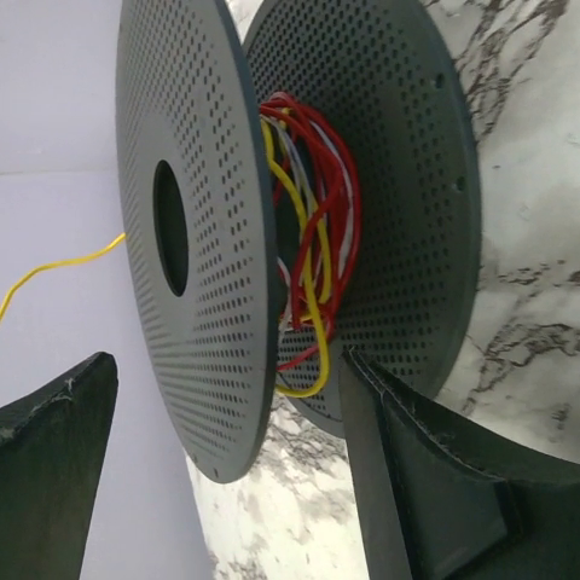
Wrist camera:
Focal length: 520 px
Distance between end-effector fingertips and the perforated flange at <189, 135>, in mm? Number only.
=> 70
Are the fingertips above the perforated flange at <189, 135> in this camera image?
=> no
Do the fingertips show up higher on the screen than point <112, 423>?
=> yes
